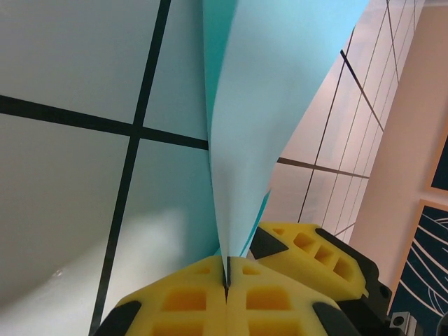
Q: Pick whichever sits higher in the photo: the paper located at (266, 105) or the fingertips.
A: the paper located at (266, 105)
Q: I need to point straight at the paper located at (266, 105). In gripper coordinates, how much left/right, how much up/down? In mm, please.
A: right by 18 millimetres, then up by 42 millimetres
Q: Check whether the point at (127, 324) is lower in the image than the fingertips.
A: yes
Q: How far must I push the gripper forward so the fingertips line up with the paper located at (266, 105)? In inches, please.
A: 2.3 inches
